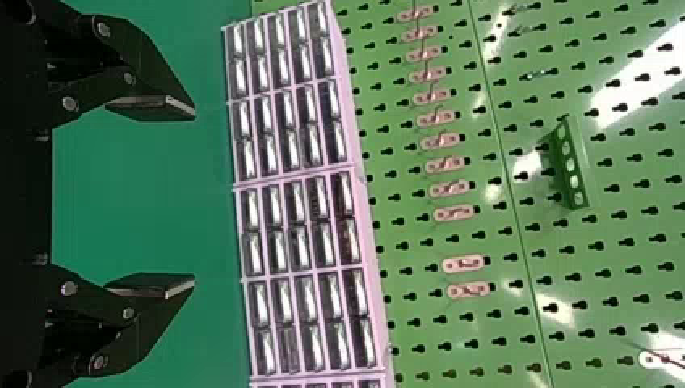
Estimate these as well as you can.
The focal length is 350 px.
Of pixel 262,316 and pixel 545,73, which has the smaller depth? Answer: pixel 262,316
Please tell me the depth of pixel 230,46 as seen from the camera. Answer: about 27 inches
Taking 11 inches as the threshold, is pixel 112,243 beyond it from the camera? Answer: yes
